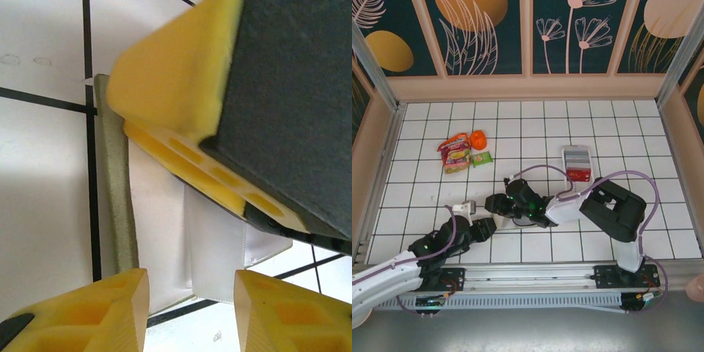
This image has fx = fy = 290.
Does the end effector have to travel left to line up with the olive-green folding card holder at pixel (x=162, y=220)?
Yep
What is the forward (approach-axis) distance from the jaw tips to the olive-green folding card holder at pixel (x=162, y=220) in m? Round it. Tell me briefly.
0.05 m.
